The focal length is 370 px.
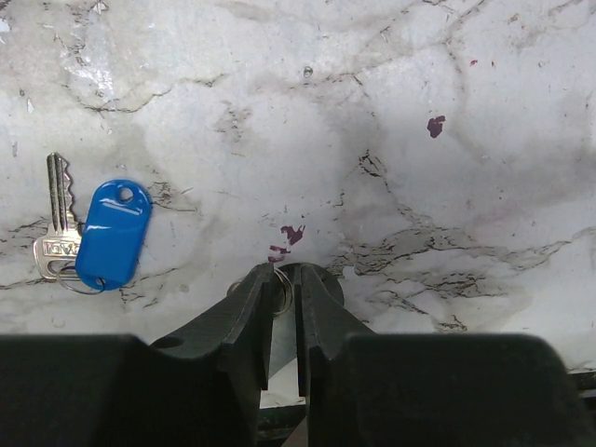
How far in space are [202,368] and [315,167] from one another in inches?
4.75

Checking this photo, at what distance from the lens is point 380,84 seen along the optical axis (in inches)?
5.98

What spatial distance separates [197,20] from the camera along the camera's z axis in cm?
13.6

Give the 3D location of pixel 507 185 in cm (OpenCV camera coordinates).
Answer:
(9.8, -2.0, 17.2)

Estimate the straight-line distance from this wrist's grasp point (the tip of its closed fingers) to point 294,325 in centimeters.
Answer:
3.8

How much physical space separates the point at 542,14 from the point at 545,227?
97 mm

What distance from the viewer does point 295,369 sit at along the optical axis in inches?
7.22

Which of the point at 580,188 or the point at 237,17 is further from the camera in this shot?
the point at 580,188

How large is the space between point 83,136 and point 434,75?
0.477 feet

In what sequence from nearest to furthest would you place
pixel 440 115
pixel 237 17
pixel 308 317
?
pixel 308 317 → pixel 237 17 → pixel 440 115

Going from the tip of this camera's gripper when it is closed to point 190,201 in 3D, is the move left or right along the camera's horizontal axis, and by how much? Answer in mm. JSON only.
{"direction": "left", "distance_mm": 40}

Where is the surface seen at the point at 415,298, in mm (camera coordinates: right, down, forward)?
(57, 35, 182)

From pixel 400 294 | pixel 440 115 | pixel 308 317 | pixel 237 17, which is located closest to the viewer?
pixel 308 317

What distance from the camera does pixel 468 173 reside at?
168 mm

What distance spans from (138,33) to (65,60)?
2.8 cm

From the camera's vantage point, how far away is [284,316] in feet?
0.57

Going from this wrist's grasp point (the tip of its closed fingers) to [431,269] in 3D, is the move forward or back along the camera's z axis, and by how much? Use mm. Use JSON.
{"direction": "forward", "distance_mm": 30}

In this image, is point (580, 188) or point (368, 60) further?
point (580, 188)

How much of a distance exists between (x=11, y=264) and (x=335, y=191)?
140 millimetres

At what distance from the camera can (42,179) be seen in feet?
0.47

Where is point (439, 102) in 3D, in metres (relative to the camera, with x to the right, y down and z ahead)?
(0.060, -0.054, 0.157)

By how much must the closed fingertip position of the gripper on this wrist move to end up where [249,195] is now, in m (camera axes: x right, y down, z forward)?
(-0.016, -0.033, 0.008)

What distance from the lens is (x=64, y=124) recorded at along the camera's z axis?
5.49 inches

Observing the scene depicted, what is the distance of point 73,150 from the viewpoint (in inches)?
5.60

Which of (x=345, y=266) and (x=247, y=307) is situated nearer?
(x=247, y=307)

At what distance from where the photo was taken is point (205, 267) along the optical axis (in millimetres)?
163

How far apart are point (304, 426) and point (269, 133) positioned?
153 mm
